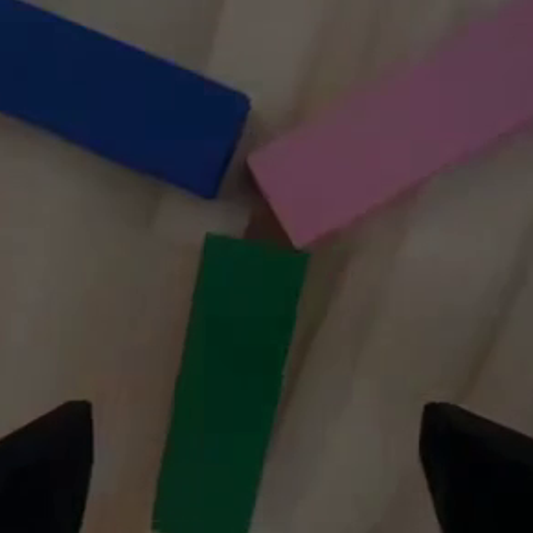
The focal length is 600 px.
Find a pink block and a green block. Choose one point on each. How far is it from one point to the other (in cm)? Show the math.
Pink block: pixel (436, 113), depth: about 12.8 cm
Green block: pixel (232, 390), depth: about 14.0 cm
Difference across the image: about 7.5 cm
Depth difference = 14.0 - 12.8 = 1.2 cm
Straight-line distance = sqrt(difference across the image^2 + depth difference^2) = sqrt(7.5^2 + 1.2^2) = 7.6 cm
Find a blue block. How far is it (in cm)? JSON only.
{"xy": [83, 89], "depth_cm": 13.2}
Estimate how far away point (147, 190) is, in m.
0.149
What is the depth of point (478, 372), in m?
0.148
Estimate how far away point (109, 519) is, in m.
0.162
